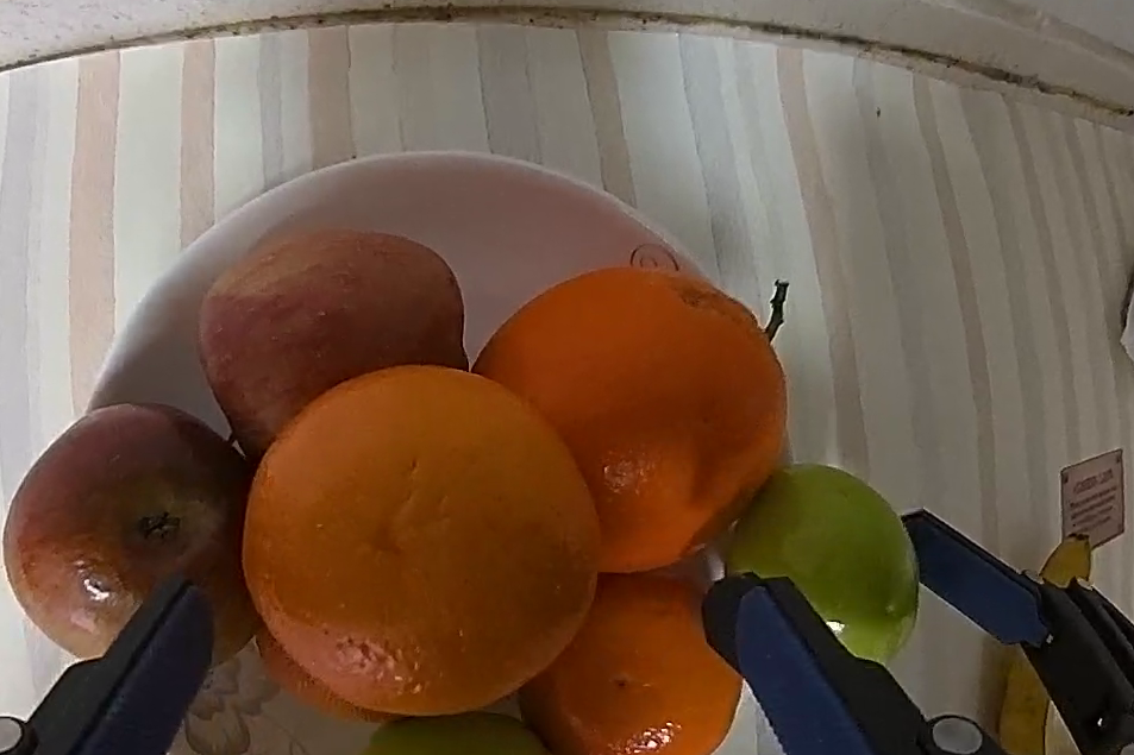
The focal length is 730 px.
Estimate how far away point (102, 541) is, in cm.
12.9
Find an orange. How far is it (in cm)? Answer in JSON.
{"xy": [423, 526], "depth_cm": 11.1}
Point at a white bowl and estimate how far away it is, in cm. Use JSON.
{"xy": [515, 230], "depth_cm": 21.4}
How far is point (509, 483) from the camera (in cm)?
11.6
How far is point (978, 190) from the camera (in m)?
0.277
